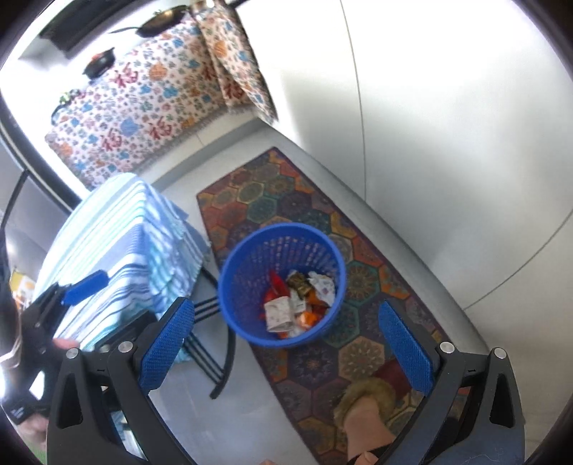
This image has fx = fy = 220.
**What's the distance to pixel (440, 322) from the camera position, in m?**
0.465 m, roughly.

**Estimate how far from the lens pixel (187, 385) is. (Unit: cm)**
Looks like 55.5 cm.

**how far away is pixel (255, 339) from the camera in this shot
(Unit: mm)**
347 mm.

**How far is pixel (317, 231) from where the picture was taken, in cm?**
Close to 43.2 cm.

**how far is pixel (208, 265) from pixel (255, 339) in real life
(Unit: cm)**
The distance is about 49.4 cm.

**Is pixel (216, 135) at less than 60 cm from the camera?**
no

